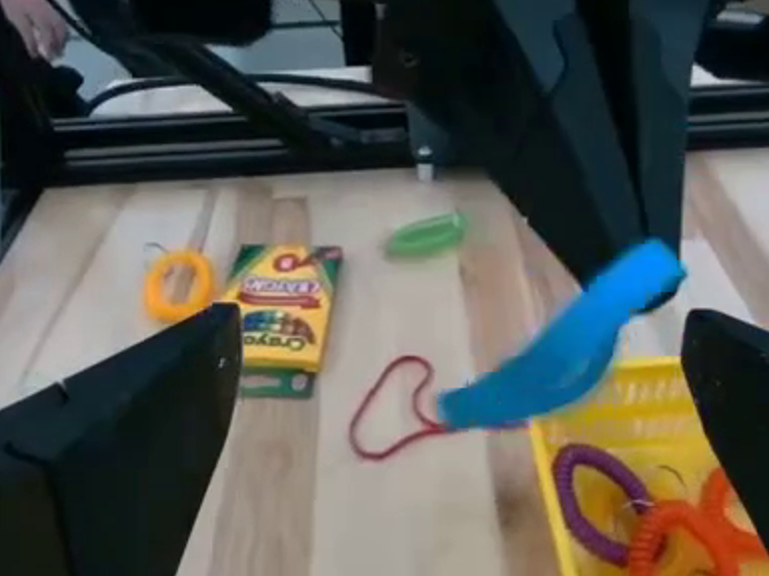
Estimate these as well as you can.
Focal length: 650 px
To get to the blue clip, must the yellow-and-green crayon box @ (x=281, y=283) move right or left in the picture? Answer: right
camera-relative depth of the yellow-and-green crayon box @ (x=281, y=283) versus the blue clip: farther or closer? Answer: farther
